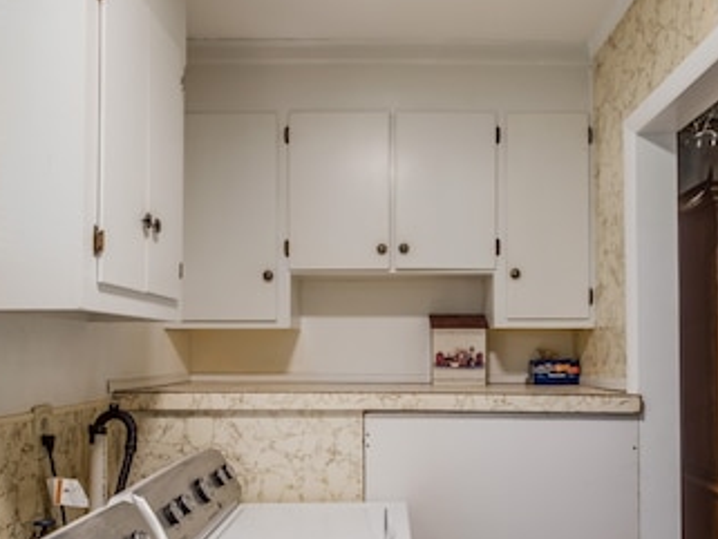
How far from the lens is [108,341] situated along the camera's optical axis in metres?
2.09

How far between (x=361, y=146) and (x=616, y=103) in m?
0.89

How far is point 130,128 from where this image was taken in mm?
1603

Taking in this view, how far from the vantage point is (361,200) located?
8.51 feet

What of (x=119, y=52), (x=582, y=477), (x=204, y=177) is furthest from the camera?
(x=204, y=177)

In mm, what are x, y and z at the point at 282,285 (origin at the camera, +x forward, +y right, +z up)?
(2594, -272, -65)

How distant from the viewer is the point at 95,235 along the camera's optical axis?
55.2 inches

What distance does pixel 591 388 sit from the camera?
246cm

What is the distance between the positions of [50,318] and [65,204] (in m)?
0.48

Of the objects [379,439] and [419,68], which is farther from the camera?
[419,68]

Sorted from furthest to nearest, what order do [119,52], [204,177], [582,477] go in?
1. [204,177]
2. [582,477]
3. [119,52]

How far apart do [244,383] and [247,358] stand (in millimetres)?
109

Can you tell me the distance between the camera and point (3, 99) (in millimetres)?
1364

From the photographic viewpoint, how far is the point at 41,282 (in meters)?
1.33

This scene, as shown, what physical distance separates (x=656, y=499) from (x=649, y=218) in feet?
2.88

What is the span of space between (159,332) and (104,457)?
2.84 ft

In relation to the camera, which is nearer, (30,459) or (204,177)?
(30,459)

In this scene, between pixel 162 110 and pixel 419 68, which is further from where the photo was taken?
pixel 419 68

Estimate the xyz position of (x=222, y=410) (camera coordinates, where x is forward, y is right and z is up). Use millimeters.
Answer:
(2154, -416, -438)

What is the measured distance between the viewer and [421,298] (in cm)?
285

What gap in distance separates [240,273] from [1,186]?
128 cm

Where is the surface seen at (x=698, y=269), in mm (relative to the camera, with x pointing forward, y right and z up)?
(2836, 1404, -4)

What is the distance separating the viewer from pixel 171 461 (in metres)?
2.13
